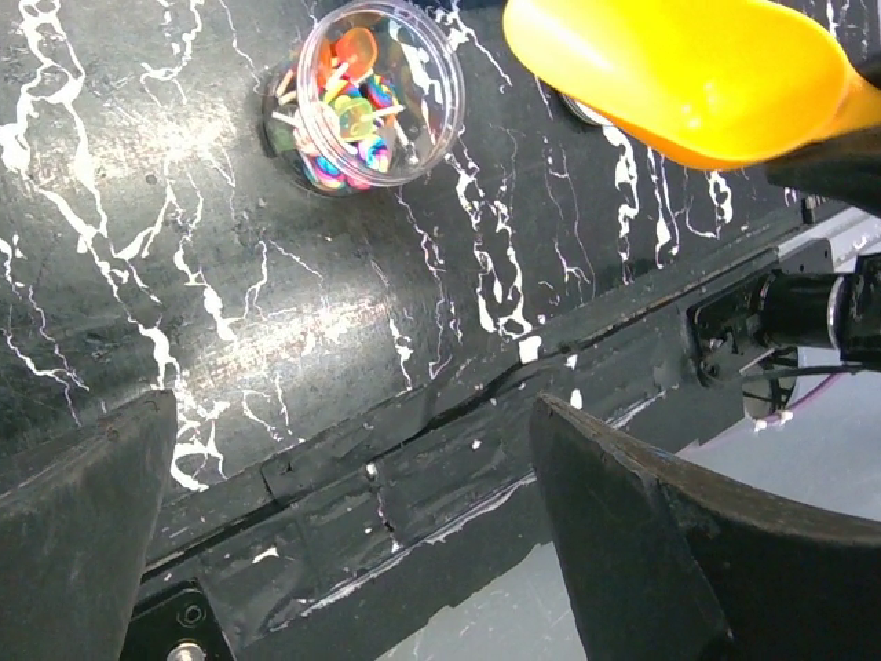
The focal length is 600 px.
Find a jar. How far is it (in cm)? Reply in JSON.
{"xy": [364, 97], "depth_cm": 29.9}
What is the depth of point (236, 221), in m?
0.31
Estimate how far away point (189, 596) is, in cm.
31.3
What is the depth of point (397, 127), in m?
0.31
